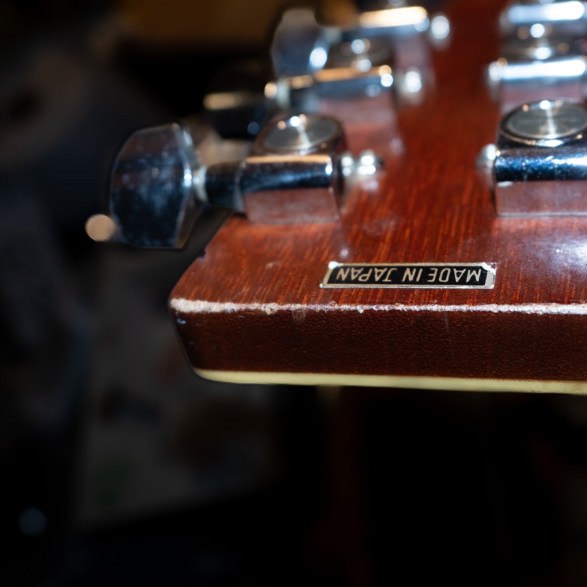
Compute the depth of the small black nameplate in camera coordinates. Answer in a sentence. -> Seen from the camera, the small black nameplate lies at a depth of 6.6 inches.
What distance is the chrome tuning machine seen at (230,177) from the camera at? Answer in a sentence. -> The estimated depth of the chrome tuning machine seen at (230,177) from the camera is 7.2 inches.
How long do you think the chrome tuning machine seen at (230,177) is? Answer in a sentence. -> Measured along its longest side, the chrome tuning machine seen at (230,177) is about 1.7 inches.
